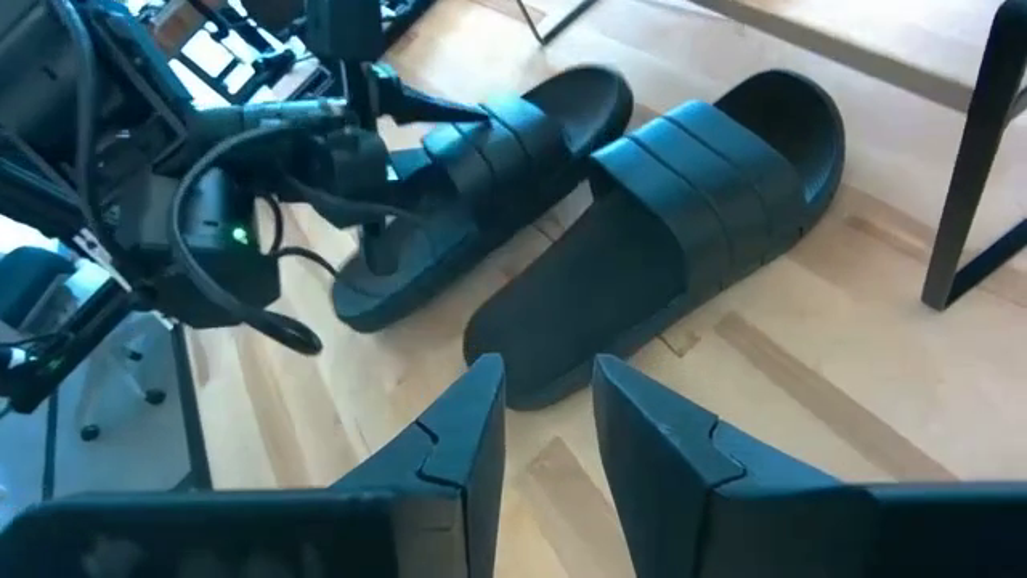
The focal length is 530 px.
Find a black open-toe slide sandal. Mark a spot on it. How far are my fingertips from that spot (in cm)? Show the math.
Where the fingertips would meet: at (563, 378), depth ≈ 10.9 cm
Black open-toe slide sandal: at (714, 183), depth ≈ 28.5 cm
Forward = object depth - fingertip depth = 28.5 - 10.9 = 17.6 cm
Right of the fingertips ≈ 10.0 cm
Down from the fingertips ≈ -7.5 cm
Total distance = sqrt(forward^2 + right^2 + down^2) = sqrt(17.6^2 + 10.0^2 + (-7.5)^2) = 21.6 cm
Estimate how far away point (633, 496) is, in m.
0.084
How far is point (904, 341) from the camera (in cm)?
26.8
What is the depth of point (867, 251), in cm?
29.5
